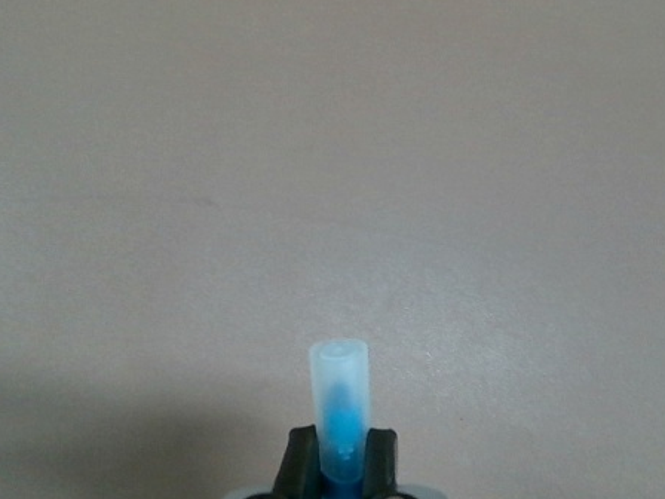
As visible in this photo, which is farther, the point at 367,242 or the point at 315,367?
the point at 367,242

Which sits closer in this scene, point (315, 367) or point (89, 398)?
point (315, 367)

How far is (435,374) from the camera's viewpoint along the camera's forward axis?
285 mm

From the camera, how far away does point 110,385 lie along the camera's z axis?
0.272 metres

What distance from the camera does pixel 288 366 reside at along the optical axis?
280 mm

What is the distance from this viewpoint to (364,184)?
30.3 centimetres

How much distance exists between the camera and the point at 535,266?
302mm

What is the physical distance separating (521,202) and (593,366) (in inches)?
3.75

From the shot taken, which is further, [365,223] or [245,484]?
[365,223]

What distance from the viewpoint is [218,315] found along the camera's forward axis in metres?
0.283

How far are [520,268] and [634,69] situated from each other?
148 millimetres

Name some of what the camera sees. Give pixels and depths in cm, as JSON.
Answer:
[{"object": "blue marker", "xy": [339, 424], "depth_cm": 14.5}]

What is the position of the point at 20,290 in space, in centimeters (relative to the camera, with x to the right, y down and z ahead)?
(-14.4, 1.9, 27.8)

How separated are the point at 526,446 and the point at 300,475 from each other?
0.186 m

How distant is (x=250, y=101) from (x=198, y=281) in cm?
9.8

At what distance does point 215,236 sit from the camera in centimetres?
29.1

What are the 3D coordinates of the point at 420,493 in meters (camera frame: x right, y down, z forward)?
(0.021, 0.057, 0.132)

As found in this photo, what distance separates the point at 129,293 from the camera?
0.924ft
